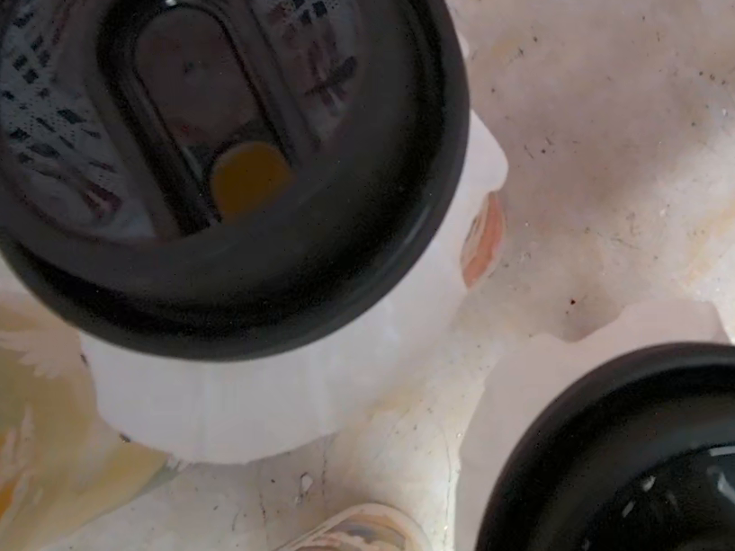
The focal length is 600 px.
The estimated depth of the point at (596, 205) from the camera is 26.7 centimetres.
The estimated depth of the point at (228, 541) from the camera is 31.6 centimetres.
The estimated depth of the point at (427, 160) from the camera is 11.1 centimetres.
